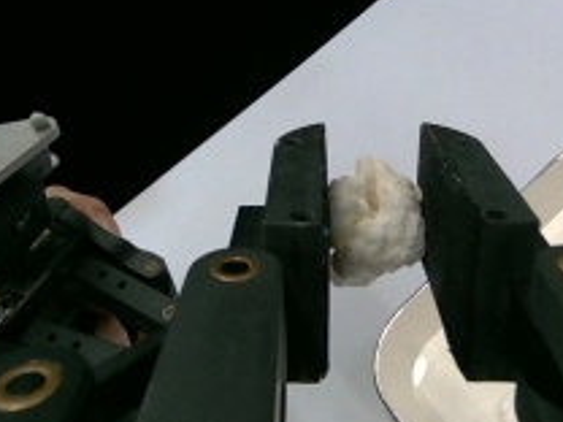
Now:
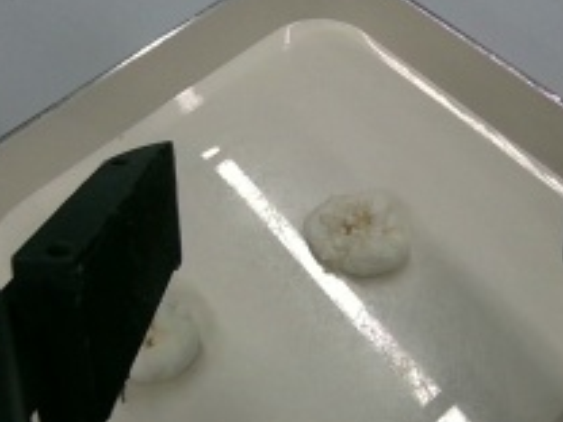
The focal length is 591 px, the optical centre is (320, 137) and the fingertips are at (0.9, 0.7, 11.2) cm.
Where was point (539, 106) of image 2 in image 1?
out of view
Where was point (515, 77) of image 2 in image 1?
out of view
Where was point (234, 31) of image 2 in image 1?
[550, 197]
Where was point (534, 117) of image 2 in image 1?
out of view
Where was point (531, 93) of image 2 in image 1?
out of view
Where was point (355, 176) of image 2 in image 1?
out of view
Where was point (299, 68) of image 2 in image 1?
out of view
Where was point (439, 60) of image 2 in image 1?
out of view
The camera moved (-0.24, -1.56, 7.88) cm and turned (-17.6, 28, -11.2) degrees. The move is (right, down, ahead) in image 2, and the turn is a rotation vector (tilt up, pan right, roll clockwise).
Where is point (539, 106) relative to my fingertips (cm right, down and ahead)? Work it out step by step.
Match in image 1: out of view, so can't triangulate
Depth ≈ 15.4 cm
Right of the camera = (x - centre x) * depth / focal length = (539 - 320) * 15.4 / 591 = 5.7 cm
Down from the camera = (y - centre y) * depth / focal length = (106 - 137) * 15.4 / 591 = -0.8 cm
Offset = (right, down, depth) - fingertips = (5.7, -0.8, 15.4) - (0.9, 0.7, 11.2) = (4.8, -1.5, 4.2) cm
If I closed now, would that point be between the fingertips? no
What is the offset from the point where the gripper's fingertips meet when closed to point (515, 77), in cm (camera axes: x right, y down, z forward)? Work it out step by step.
Match in image 1: out of view, so can't triangulate
Depth ≈ 15.6 cm
Right of the camera = (x - centre x) * depth / focal length = (515 - 320) * 15.6 / 591 = 5.1 cm
Down from the camera = (y - centre y) * depth / focal length = (77 - 137) * 15.6 / 591 = -1.6 cm
Offset = (right, down, depth) - fingertips = (5.1, -1.6, 15.6) - (0.9, 0.7, 11.2) = (4.2, -2.3, 4.4) cm
If I closed now, would that point be between the fingertips? no
